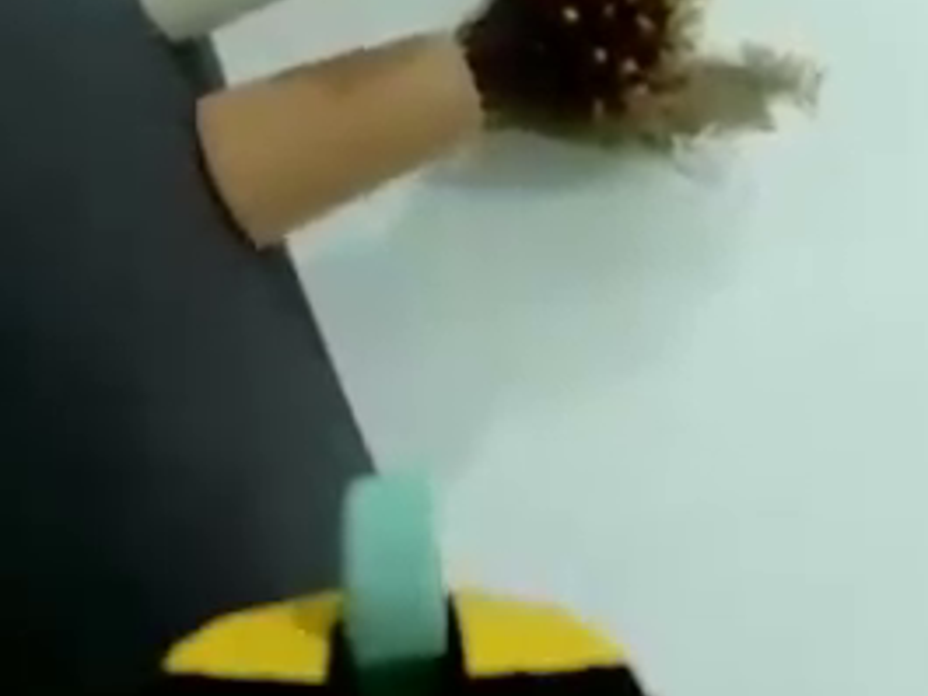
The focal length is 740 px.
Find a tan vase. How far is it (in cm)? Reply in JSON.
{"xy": [299, 141], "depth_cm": 35.9}
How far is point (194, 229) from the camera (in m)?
0.301
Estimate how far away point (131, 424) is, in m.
0.177
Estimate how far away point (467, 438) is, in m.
0.497
